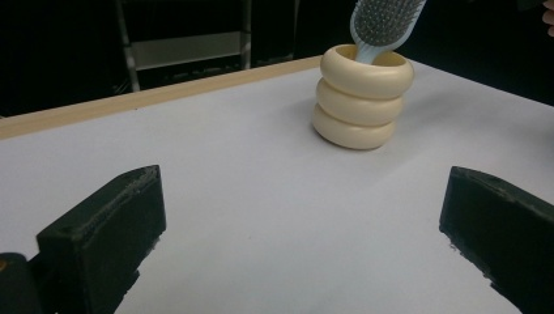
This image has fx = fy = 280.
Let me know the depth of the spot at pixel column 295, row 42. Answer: 1.807 meters.
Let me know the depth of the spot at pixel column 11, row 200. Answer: 0.234 meters.
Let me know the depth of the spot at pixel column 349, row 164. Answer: 0.317 meters.
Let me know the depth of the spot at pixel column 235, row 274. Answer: 0.202 meters.
